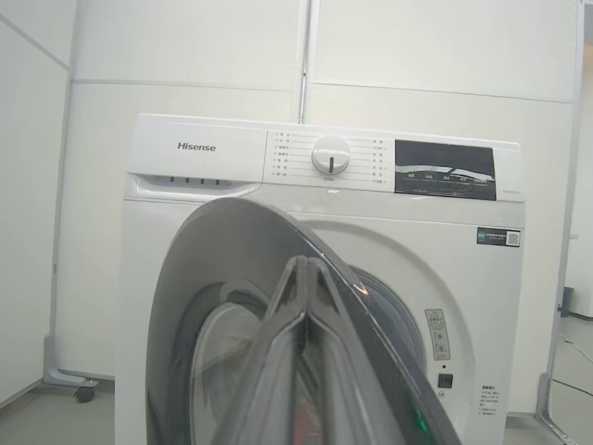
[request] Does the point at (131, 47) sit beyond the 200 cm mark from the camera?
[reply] No.
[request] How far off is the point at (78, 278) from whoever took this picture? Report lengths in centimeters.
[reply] 109.0 cm.
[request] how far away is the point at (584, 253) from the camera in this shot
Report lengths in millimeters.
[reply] 2509 mm.
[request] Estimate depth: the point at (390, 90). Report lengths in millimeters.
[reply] 1014 mm.
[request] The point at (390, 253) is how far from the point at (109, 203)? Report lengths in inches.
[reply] 40.5 in.
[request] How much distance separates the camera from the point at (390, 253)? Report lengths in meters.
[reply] 0.433 m.
